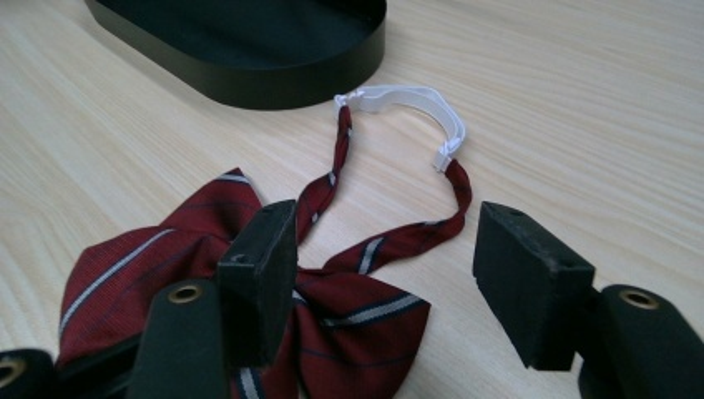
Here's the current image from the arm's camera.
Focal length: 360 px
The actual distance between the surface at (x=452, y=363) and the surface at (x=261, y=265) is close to 9.9cm.
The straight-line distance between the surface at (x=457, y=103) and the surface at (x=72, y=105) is 25.2cm.
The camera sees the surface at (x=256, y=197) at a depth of 17.4cm.
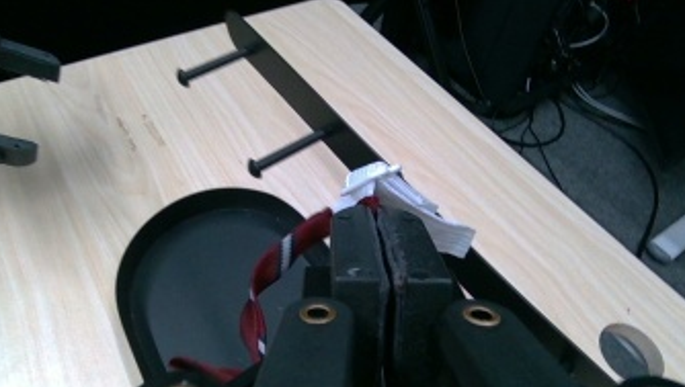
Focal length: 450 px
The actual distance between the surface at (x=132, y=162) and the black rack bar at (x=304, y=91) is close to 28.2cm.
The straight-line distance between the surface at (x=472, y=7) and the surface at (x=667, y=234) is 86.9cm.
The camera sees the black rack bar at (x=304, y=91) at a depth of 20.6cm.
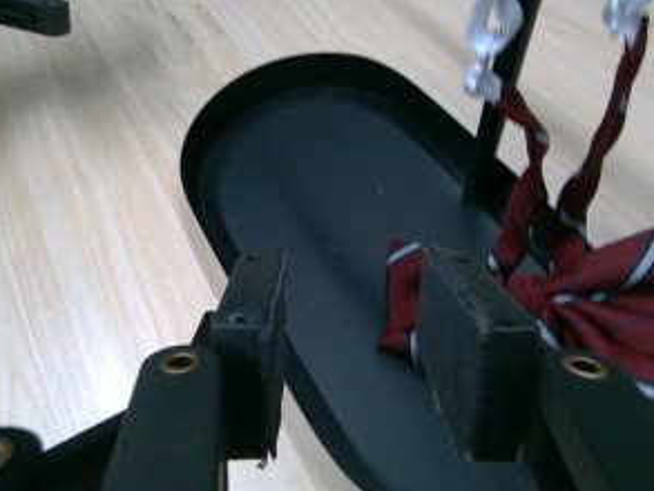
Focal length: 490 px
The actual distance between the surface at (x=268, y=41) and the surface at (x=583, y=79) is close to 23.1cm.
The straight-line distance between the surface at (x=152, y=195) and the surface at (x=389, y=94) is 17.0cm.
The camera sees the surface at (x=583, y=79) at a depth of 33.1cm.
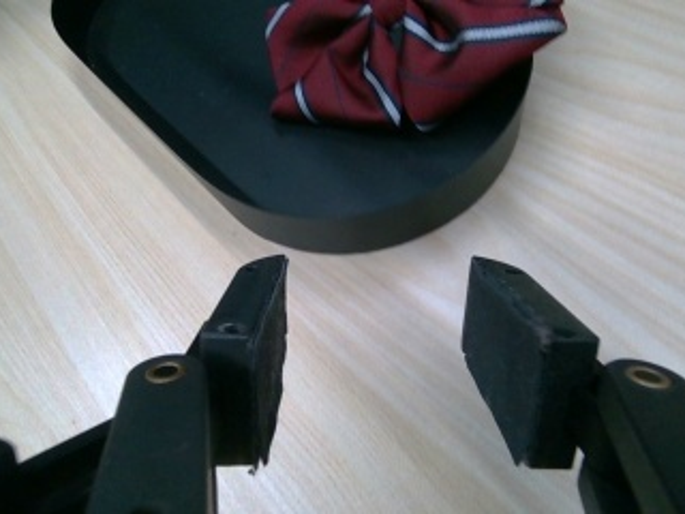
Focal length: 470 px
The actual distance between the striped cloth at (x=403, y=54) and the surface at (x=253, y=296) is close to 14.6cm.
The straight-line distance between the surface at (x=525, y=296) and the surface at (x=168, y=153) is 20.4cm.
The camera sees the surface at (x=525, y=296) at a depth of 8.2cm.
